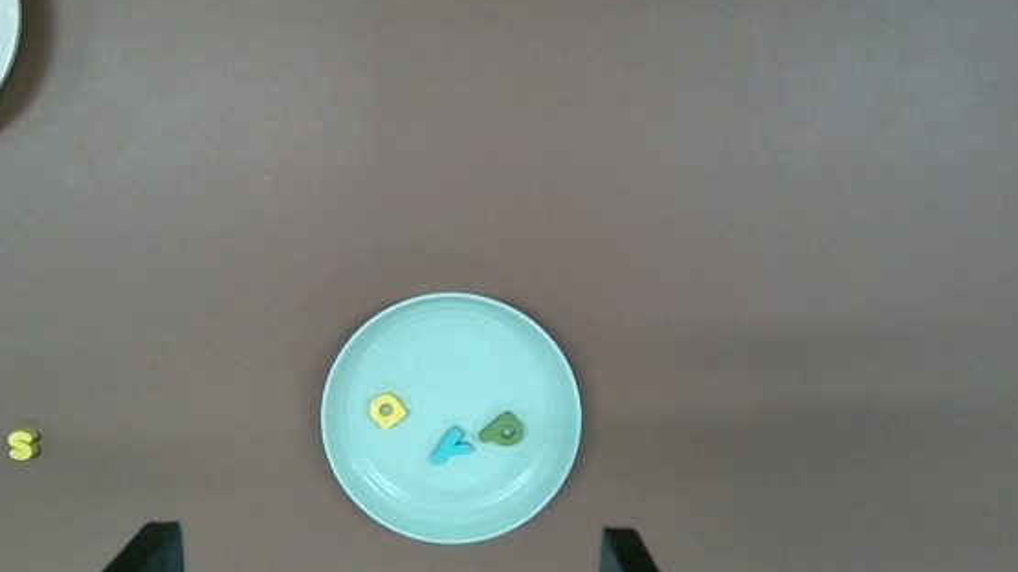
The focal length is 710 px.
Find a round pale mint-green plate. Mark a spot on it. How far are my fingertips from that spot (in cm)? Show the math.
Where the fingertips would meet: at (397, 543), depth ~ 16.4 cm
Round pale mint-green plate: at (466, 360), depth ~ 55.2 cm
Forward = object depth - fingertip depth = 55.2 - 16.4 = 38.8 cm
Right of the fingertips ~ 2.8 cm
Down from the fingertips ~ -0.2 cm
Straight-line distance = sqrt(forward**2 + right**2 + down**2) = sqrt(38.8**2 + 2.8**2 + (-0.2)**2) = 38.9 cm
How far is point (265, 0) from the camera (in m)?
0.528
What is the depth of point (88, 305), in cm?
56.4
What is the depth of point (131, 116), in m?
0.543
